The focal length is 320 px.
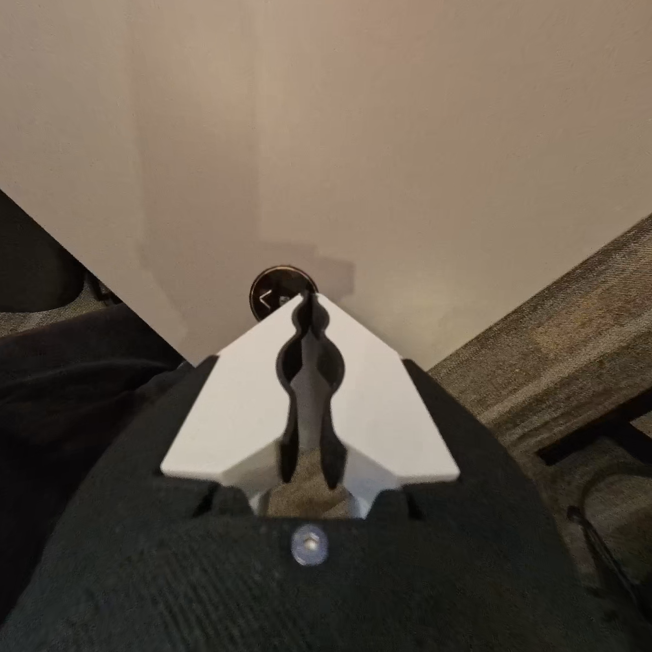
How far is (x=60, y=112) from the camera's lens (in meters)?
0.117

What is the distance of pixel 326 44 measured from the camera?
0.118m

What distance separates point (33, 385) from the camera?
1.035 ft

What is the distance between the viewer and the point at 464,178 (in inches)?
5.45

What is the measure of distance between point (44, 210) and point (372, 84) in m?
0.145

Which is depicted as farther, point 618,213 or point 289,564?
point 618,213

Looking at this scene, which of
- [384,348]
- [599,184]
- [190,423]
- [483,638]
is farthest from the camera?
[599,184]

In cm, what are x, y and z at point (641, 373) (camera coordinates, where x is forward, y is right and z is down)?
(123.5, 116.7, 17.7)

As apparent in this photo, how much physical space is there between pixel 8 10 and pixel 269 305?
0.138 metres

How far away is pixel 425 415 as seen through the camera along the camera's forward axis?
78 mm

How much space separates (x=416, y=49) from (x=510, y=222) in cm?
8.0

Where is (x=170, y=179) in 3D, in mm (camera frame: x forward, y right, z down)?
(130, -66, -62)

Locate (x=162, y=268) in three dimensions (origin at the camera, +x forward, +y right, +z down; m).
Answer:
(0.143, -0.076, -0.027)

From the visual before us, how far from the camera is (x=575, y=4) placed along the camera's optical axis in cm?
11.9

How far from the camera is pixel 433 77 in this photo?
0.408 feet

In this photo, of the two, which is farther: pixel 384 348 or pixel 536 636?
pixel 384 348

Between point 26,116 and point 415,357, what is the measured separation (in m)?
0.195

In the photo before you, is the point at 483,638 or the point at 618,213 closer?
the point at 483,638

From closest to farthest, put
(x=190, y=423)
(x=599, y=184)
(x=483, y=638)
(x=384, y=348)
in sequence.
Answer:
(x=483, y=638)
(x=190, y=423)
(x=384, y=348)
(x=599, y=184)

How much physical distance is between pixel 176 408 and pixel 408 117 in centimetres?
13.6

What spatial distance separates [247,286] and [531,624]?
0.137 metres

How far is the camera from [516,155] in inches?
5.38

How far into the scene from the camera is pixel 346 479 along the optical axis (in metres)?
0.073
